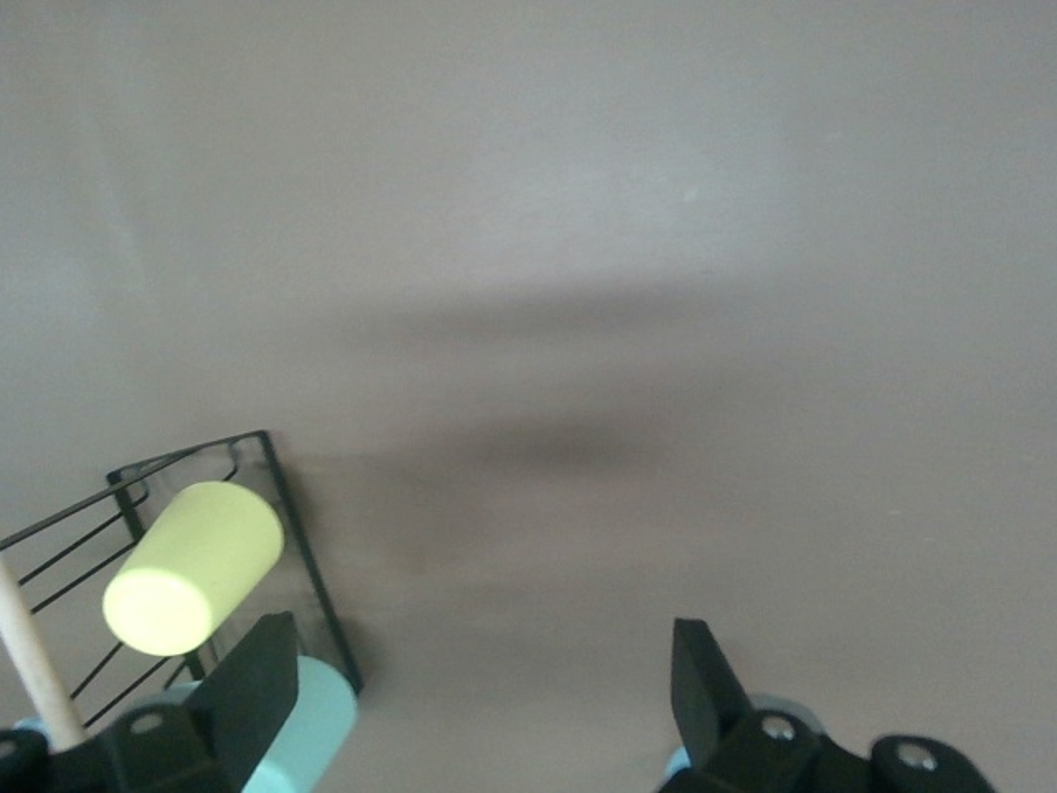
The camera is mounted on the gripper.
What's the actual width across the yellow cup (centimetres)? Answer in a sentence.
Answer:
To fit around the yellow cup, the fingers should spread 6.8 cm.
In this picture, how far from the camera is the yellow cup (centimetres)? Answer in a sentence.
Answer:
From where the picture was taken, the yellow cup is about 37.0 cm away.
